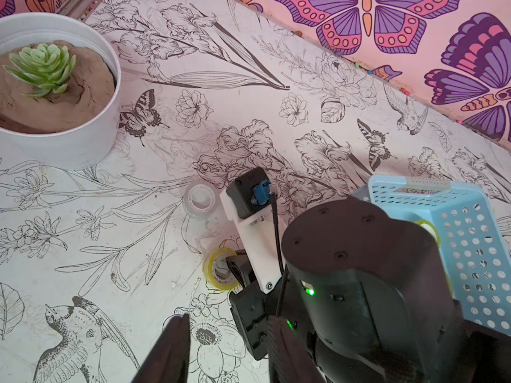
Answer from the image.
1. Work out how far the gripper fingertips are from the blue basket at (445, 203).
about 44 cm
